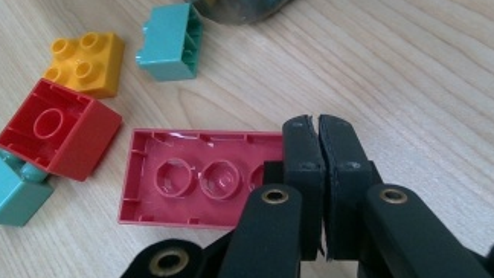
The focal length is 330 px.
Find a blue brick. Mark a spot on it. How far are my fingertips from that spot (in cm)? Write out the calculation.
Where the fingertips would meet: pixel (313, 142), depth ≈ 11.2 cm
Blue brick: pixel (173, 29), depth ≈ 14.5 cm
Ahead = object depth - fingertip depth = 14.5 - 11.2 = 3.3 cm
Right of the fingertips ≈ -5.9 cm
Down from the fingertips ≈ -4.8 cm
Straight-line distance = √(ahead² + right² + down²) = √(3.3² + (-5.9)² + (-4.8)²) = 8.3 cm
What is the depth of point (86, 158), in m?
0.133
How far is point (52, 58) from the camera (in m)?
0.159
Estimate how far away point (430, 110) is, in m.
0.127
